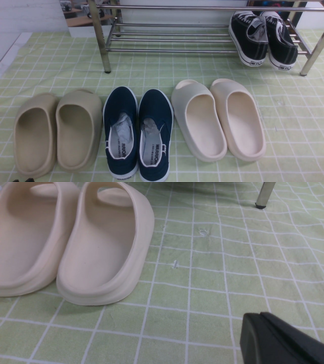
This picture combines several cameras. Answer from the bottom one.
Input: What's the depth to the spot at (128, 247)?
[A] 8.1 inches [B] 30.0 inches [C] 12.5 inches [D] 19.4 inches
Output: [C] 12.5 inches
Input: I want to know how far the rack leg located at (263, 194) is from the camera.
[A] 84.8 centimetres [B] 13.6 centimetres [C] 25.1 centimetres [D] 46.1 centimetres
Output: [D] 46.1 centimetres
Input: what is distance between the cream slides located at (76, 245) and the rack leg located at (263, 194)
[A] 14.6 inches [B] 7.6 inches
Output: [A] 14.6 inches
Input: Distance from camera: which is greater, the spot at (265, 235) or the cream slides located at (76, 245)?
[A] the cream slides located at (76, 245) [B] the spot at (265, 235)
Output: [B] the spot at (265, 235)
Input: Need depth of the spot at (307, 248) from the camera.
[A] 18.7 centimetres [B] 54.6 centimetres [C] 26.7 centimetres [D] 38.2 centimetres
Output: [D] 38.2 centimetres
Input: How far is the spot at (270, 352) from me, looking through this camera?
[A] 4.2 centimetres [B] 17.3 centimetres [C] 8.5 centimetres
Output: [C] 8.5 centimetres
